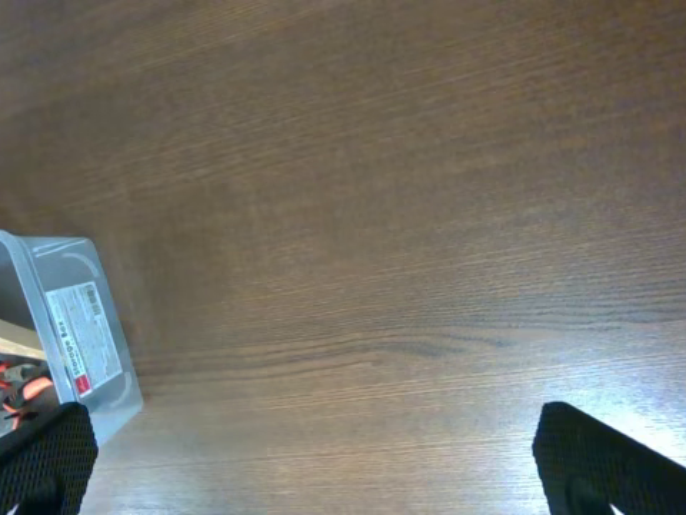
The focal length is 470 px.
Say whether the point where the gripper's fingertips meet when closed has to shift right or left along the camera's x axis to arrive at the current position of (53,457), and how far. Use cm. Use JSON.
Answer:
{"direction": "left", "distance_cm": 4.4}

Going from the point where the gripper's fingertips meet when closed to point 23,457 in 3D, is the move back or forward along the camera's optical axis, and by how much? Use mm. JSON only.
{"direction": "back", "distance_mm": 25}

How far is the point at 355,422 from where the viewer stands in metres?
0.381

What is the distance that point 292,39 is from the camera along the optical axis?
35.5 cm

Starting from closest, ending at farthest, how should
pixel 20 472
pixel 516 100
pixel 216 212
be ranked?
pixel 20 472 → pixel 516 100 → pixel 216 212

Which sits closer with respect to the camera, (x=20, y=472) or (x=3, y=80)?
(x=20, y=472)

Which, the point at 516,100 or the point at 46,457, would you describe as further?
the point at 516,100

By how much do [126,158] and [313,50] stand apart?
0.182m

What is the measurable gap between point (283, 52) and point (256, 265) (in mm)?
169

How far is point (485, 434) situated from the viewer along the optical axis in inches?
14.44

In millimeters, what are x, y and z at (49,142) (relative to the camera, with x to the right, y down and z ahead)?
(-263, -103, 394)

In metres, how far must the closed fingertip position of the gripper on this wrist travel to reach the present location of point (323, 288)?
0.278

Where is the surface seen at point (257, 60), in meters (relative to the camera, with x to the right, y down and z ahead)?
(-0.067, -0.155, 0.360)

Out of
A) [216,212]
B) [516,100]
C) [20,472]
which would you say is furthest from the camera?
[216,212]

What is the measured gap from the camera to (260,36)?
358mm

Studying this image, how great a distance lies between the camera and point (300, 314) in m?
0.377

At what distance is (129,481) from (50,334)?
7.59 inches

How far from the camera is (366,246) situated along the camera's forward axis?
36.4 centimetres

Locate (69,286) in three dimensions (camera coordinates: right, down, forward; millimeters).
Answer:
(-210, 23, 339)

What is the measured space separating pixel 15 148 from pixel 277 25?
0.870 feet

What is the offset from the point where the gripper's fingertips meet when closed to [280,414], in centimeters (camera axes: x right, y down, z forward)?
(-4.6, 9.8, 29.4)

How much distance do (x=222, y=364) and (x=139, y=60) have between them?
0.265 m

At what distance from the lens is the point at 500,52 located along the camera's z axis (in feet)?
1.100

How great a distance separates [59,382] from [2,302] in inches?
6.93

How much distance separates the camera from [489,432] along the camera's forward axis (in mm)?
366

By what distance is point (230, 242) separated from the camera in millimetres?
379
